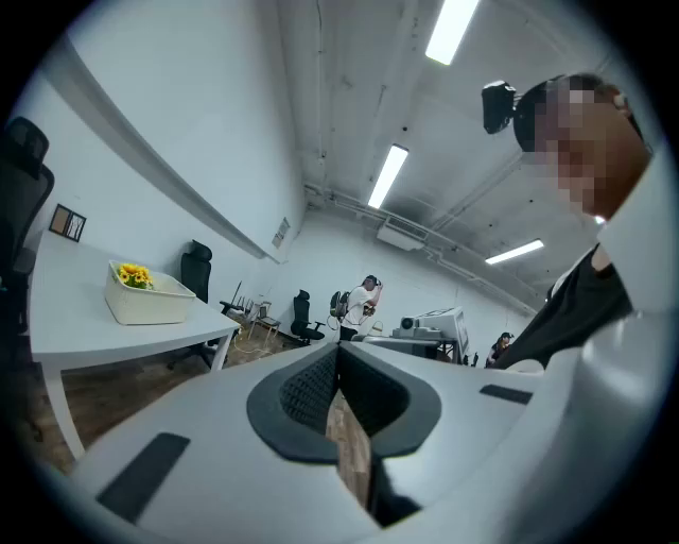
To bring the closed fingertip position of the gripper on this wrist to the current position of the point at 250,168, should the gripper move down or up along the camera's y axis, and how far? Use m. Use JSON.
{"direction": "up", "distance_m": 1.151}

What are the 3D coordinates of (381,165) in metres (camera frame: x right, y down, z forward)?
(0.670, -1.596, 2.166)

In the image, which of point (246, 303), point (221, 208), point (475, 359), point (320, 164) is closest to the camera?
point (221, 208)

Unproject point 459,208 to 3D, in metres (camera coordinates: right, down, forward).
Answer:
(2.135, -1.055, 2.307)

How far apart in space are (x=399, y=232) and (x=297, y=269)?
223.6cm

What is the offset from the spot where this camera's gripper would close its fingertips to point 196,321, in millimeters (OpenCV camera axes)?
(-709, 207, 514)

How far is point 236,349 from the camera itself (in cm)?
179.5

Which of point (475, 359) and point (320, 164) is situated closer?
point (320, 164)

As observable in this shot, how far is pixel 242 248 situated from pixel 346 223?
7.619 ft

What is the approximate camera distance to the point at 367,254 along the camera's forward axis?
3.536 m

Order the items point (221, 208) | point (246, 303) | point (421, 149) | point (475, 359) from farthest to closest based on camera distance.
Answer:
point (475, 359), point (246, 303), point (421, 149), point (221, 208)

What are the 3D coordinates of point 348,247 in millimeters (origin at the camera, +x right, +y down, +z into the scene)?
(240, -493, 3541)

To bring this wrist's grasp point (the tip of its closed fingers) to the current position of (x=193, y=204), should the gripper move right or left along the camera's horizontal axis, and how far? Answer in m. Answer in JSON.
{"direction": "left", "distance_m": 1.320}

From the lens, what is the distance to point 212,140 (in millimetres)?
860

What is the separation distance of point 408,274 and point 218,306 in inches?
146.58

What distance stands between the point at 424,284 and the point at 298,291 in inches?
113.65

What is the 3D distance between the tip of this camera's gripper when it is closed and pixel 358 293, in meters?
2.102

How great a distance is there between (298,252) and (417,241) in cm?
251.1

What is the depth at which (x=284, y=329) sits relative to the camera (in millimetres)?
3104

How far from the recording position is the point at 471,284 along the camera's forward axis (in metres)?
3.590

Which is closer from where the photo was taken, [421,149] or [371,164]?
[421,149]

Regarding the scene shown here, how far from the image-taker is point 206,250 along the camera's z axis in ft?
4.531

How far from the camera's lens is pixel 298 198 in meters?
2.936

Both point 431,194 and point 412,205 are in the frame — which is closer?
point 431,194

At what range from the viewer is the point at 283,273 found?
3.348 meters

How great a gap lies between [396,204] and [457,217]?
1197 mm

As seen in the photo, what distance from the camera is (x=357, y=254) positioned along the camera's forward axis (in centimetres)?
352.1
